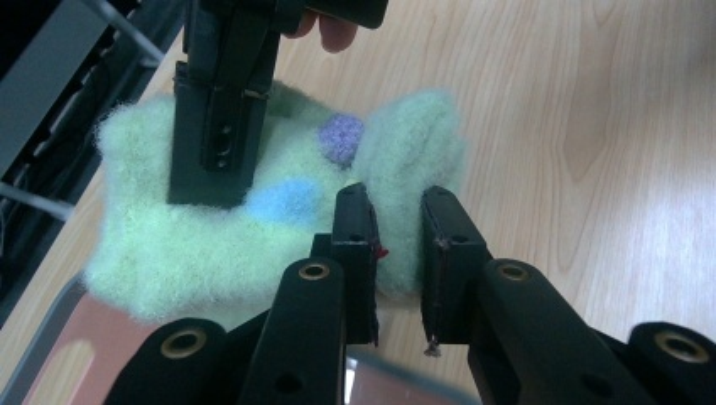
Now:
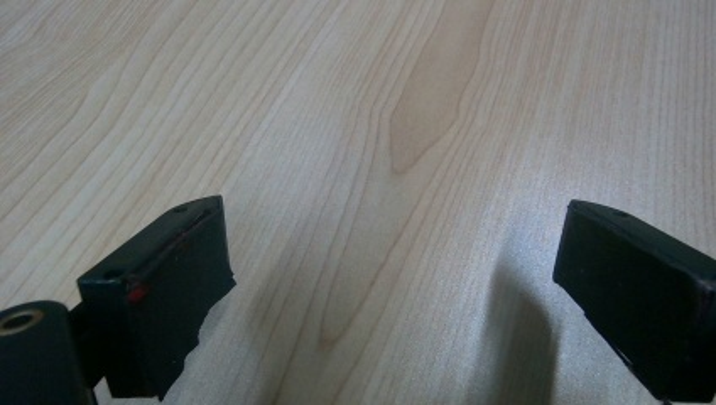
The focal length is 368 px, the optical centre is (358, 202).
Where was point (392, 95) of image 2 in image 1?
[562, 127]
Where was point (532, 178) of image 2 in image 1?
[665, 159]
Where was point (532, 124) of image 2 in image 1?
[659, 126]
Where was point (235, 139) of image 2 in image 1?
[477, 170]
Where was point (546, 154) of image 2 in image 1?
[672, 143]
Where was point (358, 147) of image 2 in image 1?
[551, 161]
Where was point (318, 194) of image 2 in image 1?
[536, 191]
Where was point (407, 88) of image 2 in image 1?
[570, 120]
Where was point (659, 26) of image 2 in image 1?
out of view
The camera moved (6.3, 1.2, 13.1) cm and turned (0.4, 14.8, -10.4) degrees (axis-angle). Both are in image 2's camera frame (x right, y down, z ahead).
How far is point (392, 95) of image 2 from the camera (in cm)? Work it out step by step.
Match in image 1: (562, 127)
Lens distortion: small
With the camera's turn undone = (562, 127) rotated by (-0.4, -14.8, 10.4) degrees = (460, 163)
Parallax in x = 460 - 392 = 68 px
Pixels from centre = 460 - 358 = 102 px
Depth = (focal length × move right - pixels from centre × move ahead) / parallax = (368 × 6.3 - 102 × 13.1) / 68 = (2318.4 - 1336.2) / 68 = 982.2 / 68 = 14.4 cm
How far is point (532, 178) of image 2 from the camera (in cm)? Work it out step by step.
Match in image 1: (665, 159)
Lens distortion: small
With the camera's turn undone = (665, 159) rotated by (-0.4, -14.8, 10.4) degrees = (532, 208)
Parallax in y = 208 - 178 = 30 px
Pixels from centre = 208 - 202 = 6 px
Depth = (focal length × move down - pixels from centre × move ahead) / parallax = (368 × 1.2 - 6 × 13.1) / 30 = (441.6 - 78.6) / 30 = 363 / 30 = 12.1 cm
